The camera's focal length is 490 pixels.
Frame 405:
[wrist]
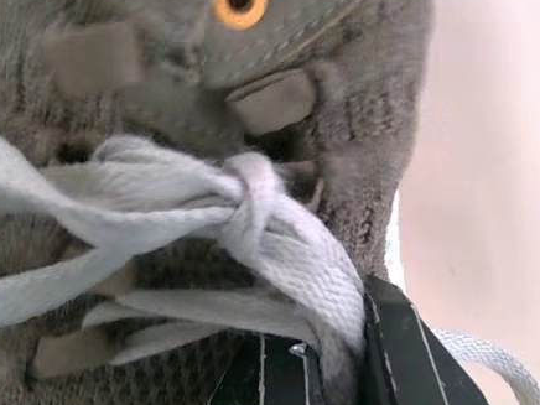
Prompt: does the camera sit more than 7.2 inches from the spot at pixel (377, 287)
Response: No

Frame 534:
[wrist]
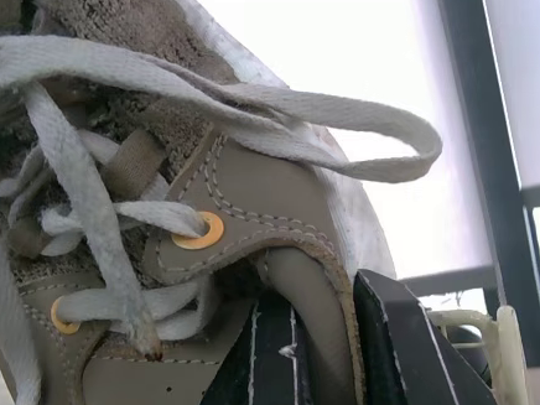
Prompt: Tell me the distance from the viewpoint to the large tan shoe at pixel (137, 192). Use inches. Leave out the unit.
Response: 3.8

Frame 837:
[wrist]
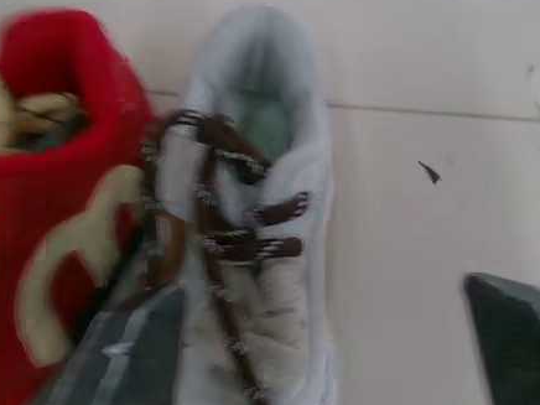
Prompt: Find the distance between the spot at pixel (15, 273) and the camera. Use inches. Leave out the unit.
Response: 5.0

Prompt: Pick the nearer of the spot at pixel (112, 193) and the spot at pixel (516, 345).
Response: spot at pixel (516, 345)

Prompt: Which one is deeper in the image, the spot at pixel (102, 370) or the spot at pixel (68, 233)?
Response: spot at pixel (68, 233)

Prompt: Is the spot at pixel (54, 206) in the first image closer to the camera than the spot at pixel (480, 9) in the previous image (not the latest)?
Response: Yes

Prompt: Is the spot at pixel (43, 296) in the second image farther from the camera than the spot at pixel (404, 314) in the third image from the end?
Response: Yes

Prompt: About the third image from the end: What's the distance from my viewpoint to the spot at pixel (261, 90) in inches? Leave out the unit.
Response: 3.2

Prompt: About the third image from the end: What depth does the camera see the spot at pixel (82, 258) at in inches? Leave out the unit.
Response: 2.8

